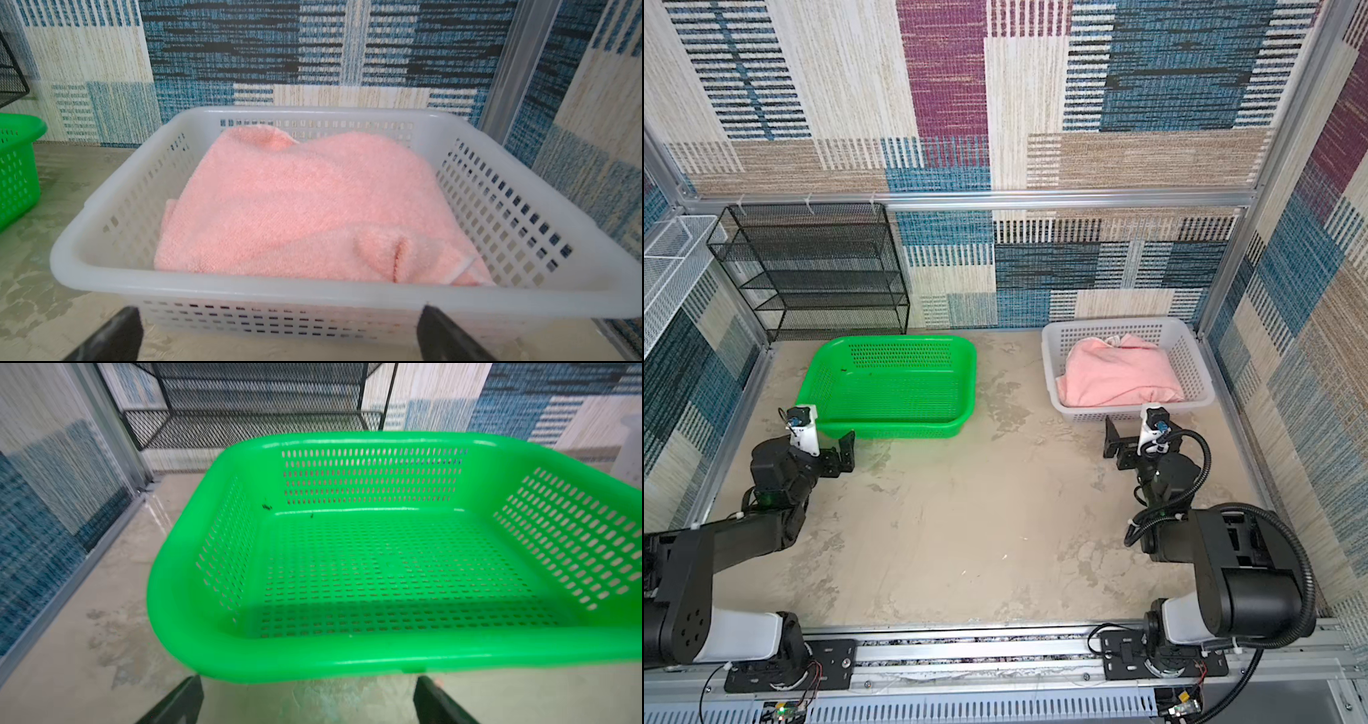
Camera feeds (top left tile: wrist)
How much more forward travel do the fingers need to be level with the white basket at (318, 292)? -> about 0.043 metres
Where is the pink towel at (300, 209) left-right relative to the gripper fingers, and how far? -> right: 0.017 metres
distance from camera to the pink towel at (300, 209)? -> about 0.206 metres
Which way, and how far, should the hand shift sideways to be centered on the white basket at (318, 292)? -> right: 0.021 metres
